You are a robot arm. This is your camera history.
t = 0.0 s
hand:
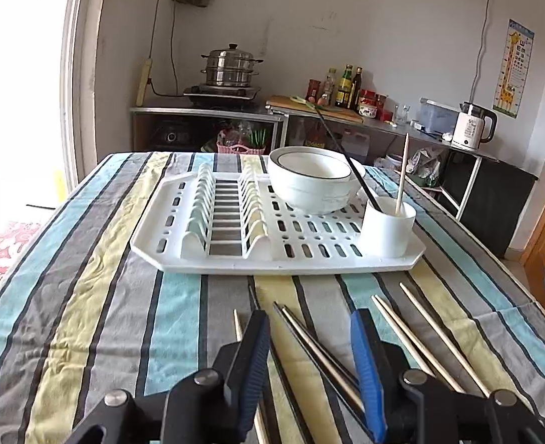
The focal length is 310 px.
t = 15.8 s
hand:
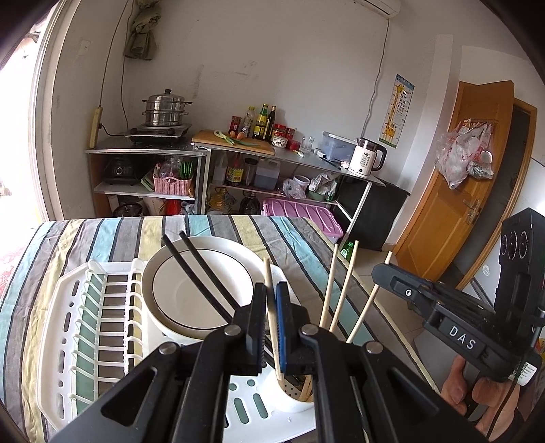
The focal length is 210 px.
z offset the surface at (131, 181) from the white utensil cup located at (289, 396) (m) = 0.875
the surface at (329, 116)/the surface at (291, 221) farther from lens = surface at (329, 116)
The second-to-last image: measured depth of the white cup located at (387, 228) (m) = 0.366
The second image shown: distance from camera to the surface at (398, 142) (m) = 1.522
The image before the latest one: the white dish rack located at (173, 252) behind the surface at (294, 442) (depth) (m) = 0.167
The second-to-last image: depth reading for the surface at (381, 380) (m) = 0.073
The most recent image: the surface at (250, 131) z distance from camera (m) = 1.315
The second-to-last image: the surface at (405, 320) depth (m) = 0.300
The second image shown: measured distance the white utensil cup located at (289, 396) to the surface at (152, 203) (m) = 1.427
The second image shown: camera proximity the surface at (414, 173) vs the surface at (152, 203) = surface at (152, 203)
